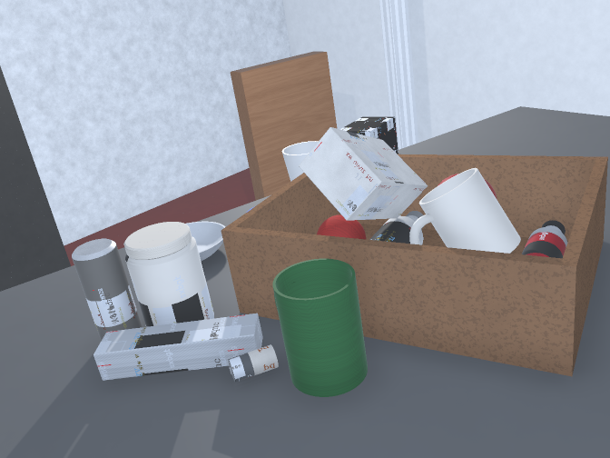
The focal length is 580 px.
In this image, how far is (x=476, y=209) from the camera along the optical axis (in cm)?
59.9

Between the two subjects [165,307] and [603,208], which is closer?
[165,307]

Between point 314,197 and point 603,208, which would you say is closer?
point 603,208

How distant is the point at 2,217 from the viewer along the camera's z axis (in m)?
2.473

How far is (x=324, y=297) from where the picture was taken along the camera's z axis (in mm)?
541

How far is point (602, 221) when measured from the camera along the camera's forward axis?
743 mm

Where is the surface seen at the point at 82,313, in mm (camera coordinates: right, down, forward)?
(-321, 121, 829)

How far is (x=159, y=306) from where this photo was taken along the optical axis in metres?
0.691

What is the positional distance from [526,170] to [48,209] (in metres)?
2.290

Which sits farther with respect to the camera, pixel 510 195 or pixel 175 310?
pixel 510 195

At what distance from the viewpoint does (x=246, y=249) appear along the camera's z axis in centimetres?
70.7

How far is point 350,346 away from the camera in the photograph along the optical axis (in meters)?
0.573

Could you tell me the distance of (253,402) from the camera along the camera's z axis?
59.6cm

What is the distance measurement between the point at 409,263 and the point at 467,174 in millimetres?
130

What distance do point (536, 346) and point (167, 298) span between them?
40.8 cm

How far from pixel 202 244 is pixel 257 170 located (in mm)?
1947

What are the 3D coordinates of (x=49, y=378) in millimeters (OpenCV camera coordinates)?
(-307, 179, 690)
